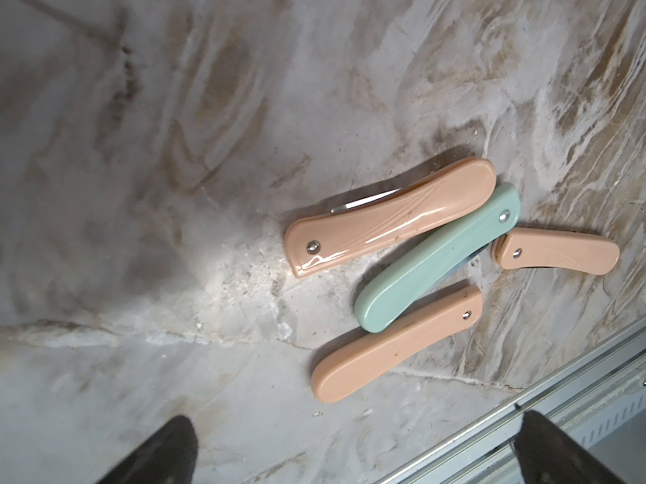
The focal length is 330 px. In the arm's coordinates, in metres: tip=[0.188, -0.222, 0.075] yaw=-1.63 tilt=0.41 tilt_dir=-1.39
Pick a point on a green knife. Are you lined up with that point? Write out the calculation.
Green knife: at (438, 255)
Going straight down, the gripper lands at: (302, 312)
Offset right in the picture ≈ 0.064 m
Offset up in the picture ≈ 0.021 m
Picture right, in the arm's axes = (cos(yaw), sin(yaw)) = (cos(-1.63), sin(-1.63)) = (-0.059, -0.998)
Picture up, in the arm's axes = (-sin(yaw), cos(yaw)) = (0.998, -0.059)
Move = offset right × picture right + offset up × picture up = 0.064 × (-0.059, -0.998) + 0.021 × (0.998, -0.059) = (0.017, -0.065) m
Goal = tip + move = (0.188, -0.222) + (0.017, -0.065) = (0.205, -0.287) m
Distance to move = √(0.017² + (-0.065)²) = 0.067 m
Lined up (within 0.02 m)? 0.067 ≥ 0.02, so no
